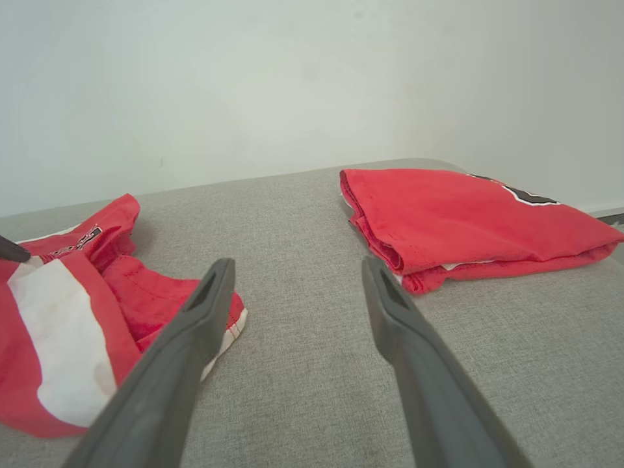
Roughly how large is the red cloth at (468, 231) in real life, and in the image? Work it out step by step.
Actual span ≈ 22.4 cm
Opposite edges: (361, 231), (619, 231)
Span in pixels = 619 − 361 = 258 px
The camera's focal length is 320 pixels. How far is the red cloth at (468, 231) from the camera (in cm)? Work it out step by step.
Depth = focal length × actual span ÷ span in pixels = 320 × 22.4 ÷ 258 = 27.8 cm
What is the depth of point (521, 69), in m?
0.62
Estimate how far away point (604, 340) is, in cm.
20.8
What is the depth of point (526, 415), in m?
0.17
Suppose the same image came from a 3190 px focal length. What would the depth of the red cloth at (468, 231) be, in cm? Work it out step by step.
Depth = focal length × actual span ÷ span in pixels = 3190 × 22.4 ÷ 258 = 277.0 cm
